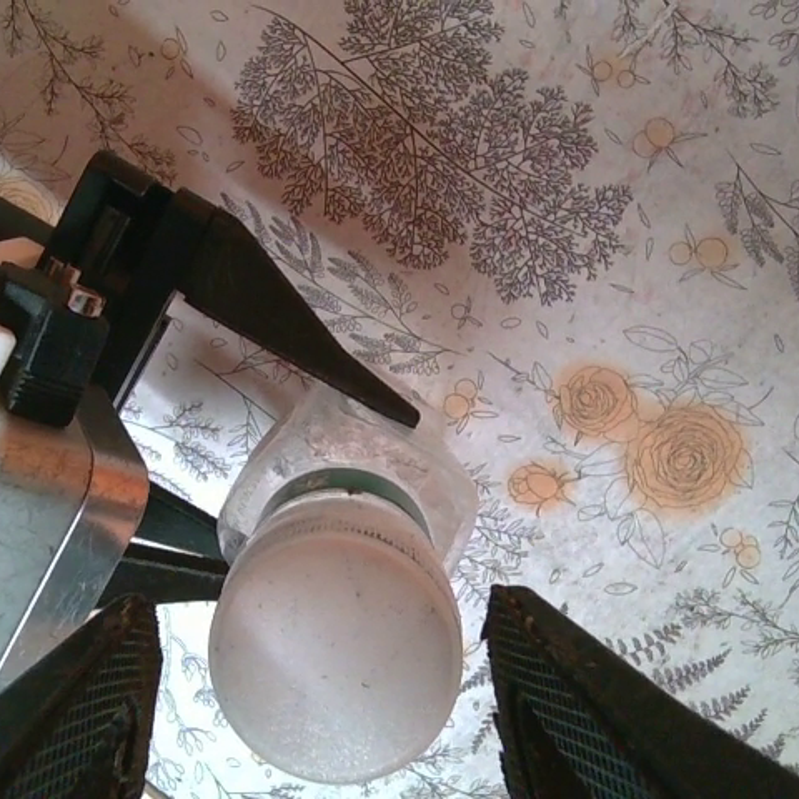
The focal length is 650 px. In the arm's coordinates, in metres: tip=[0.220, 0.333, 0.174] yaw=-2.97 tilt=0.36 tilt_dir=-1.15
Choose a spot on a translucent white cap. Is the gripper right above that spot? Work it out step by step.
Translucent white cap: pixel (335, 653)
Where the gripper would land: (324, 622)
Error right in the image ≈ 0.002 m
Error up in the image ≈ -0.004 m
Image right, in the arm's axes = (cos(yaw), sin(yaw)) = (cos(-2.97), sin(-2.97)) = (-0.985, -0.171)
Image up, in the arm's axes = (-sin(yaw), cos(yaw)) = (0.171, -0.985)
Move = error right * image right + error up * image up = 0.002 * (-0.985, -0.171) + (-0.004) * (0.171, -0.985) = (-0.003, 0.004) m
Target = tip + move = (0.220, 0.333) + (-0.003, 0.004) = (0.217, 0.337) m
Length of the move = sqrt((-0.003)^2 + 0.004^2) = 0.005 m
Lined up (within 0.02 m)? 0.005 < 0.02, so yes
